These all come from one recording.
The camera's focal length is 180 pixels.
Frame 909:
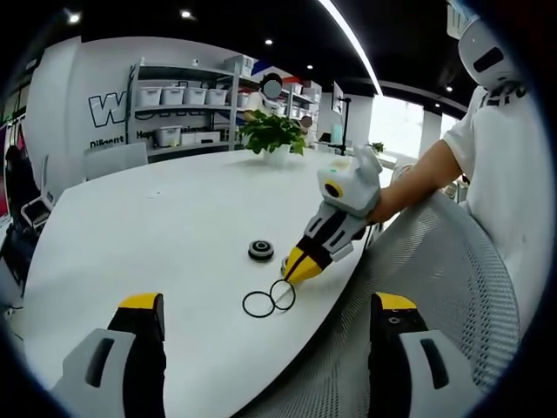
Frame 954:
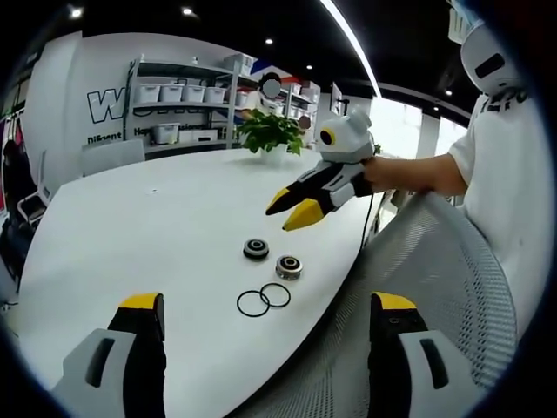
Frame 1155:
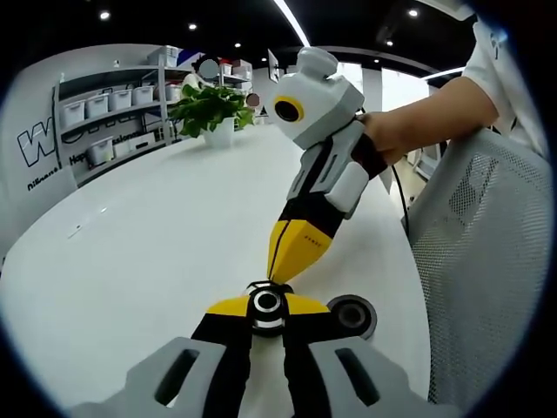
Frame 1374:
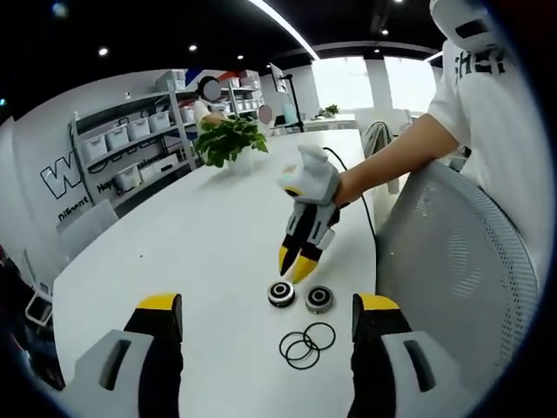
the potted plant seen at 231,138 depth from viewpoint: 0.793 meters
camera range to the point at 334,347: 0.182 meters
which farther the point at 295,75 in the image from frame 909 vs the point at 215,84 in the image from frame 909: the point at 295,75 in the image from frame 909
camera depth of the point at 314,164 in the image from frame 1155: 0.155 meters
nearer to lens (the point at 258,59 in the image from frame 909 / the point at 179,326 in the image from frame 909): the point at 179,326 in the image from frame 909
